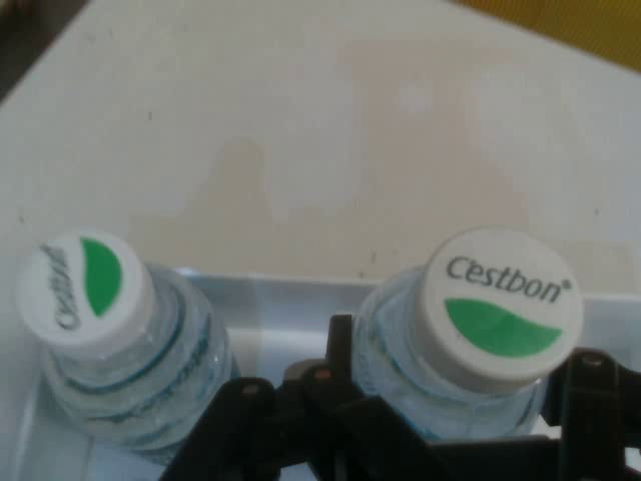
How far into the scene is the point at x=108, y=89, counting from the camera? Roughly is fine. The point at x=108, y=89 sits about 41 cm away.
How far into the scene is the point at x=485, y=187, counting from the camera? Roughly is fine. The point at x=485, y=187 sits about 40 cm away.
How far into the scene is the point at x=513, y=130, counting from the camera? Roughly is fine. The point at x=513, y=130 sits about 42 cm away.
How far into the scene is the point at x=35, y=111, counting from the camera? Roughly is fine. The point at x=35, y=111 sits about 40 cm away.
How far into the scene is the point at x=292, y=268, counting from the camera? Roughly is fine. The point at x=292, y=268 sits about 37 cm away.
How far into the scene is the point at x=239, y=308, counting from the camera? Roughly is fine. The point at x=239, y=308 sits about 32 cm away.
